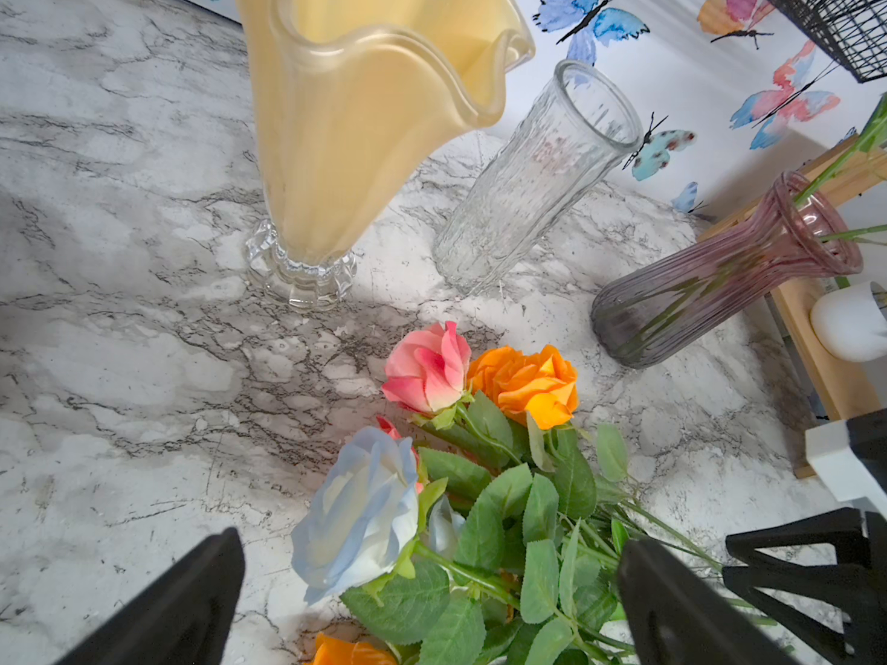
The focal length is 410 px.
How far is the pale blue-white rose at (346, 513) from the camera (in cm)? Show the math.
Real size ≈ 5.1 cm
Edge pixels: (315, 494), (404, 548)
Size in the image = √((404 − 315)² + (548 − 494)²) = 104 px
Depth = focal length × real size / size in the image = 410 × 5.1 / 104 = 20.1 cm
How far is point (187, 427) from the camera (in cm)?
26.4
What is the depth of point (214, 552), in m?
0.090
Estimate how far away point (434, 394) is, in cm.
25.9
